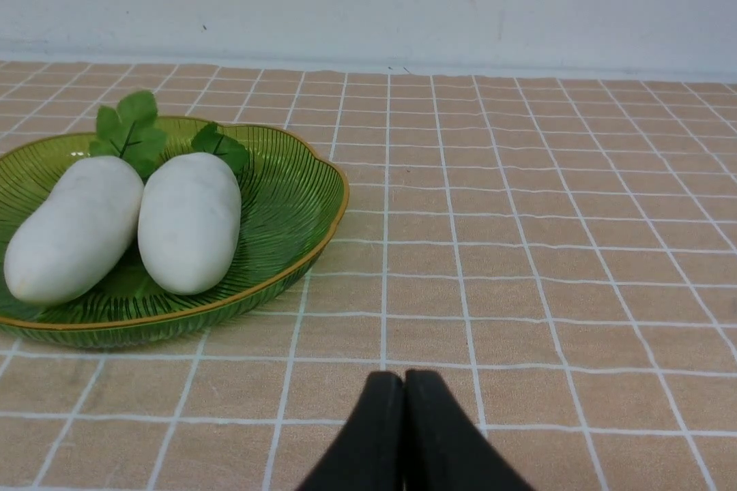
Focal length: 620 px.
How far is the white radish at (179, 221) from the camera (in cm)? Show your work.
Actual span ≈ 5.7 cm
Edge pixels: (139, 215), (239, 231)
Span in pixels = √((239 - 139)² + (231 - 215)²) = 101 px
Depth = focal length × actual span / span in pixels = 620 × 5.7 / 101 = 35.0 cm
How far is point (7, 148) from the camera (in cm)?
52.0
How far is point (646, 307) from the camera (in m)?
0.378
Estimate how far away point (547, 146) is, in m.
0.563
